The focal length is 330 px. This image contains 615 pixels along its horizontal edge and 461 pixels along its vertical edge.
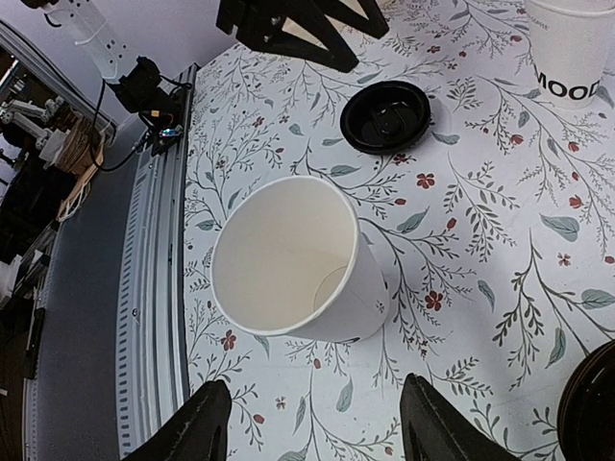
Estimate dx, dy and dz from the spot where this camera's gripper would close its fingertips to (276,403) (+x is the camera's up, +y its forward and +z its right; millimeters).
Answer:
(-89, 143, -27)

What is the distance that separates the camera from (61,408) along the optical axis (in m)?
0.372

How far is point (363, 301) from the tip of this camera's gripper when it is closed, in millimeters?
85

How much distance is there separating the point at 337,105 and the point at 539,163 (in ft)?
0.765

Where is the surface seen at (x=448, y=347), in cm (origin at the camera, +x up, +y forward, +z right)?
(-8.1, 19.9, 9.5)

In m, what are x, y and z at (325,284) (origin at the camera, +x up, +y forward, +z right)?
(-0.046, 0.265, 0.013)

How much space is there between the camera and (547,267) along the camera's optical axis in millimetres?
187

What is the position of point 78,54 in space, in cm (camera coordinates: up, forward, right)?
(42.5, 58.5, -56.3)

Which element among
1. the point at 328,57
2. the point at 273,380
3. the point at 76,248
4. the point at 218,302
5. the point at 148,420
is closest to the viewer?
the point at 218,302

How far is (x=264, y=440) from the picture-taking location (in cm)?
22.5

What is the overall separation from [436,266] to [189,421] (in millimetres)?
206

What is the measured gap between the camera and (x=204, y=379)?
0.278 meters

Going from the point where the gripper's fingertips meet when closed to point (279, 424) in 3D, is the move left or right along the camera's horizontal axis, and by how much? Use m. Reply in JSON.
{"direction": "left", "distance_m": 0.025}

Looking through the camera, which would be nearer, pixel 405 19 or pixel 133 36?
pixel 405 19

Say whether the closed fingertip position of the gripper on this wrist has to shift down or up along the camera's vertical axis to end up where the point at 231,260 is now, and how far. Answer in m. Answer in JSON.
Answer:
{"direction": "up", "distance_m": 0.033}

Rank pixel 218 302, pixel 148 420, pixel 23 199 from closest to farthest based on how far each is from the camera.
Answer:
pixel 218 302 → pixel 148 420 → pixel 23 199

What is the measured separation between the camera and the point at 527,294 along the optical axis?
187 millimetres

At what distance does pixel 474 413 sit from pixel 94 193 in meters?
0.790

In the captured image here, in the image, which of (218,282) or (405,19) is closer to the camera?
(218,282)

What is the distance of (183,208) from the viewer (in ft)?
1.378

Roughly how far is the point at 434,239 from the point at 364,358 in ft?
0.342

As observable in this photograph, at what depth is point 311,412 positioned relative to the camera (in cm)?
22.1

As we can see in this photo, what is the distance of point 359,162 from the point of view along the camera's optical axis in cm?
31.0

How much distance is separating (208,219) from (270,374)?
0.205m

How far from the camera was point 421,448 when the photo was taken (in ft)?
0.251

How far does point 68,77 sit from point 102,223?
0.438 metres

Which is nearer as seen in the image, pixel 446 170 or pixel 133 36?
pixel 446 170
